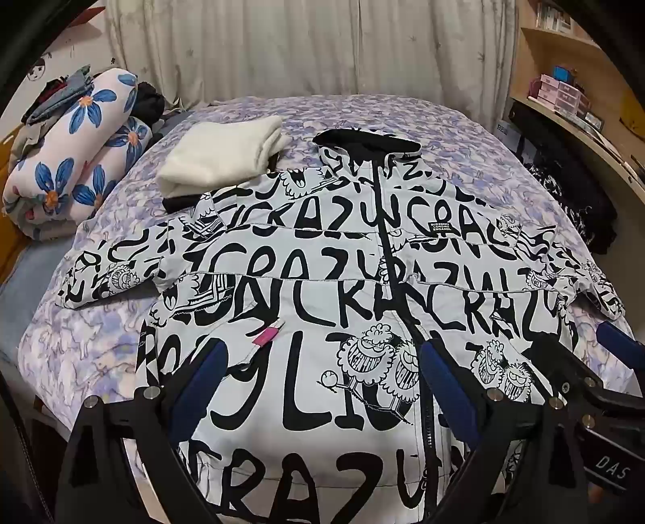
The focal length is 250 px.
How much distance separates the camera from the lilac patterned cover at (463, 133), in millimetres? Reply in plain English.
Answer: The depth is 729 mm.
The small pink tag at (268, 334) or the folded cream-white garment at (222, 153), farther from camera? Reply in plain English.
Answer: The folded cream-white garment is further away.
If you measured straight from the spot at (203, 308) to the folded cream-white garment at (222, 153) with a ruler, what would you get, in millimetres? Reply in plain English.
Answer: I'd say 351 mm.
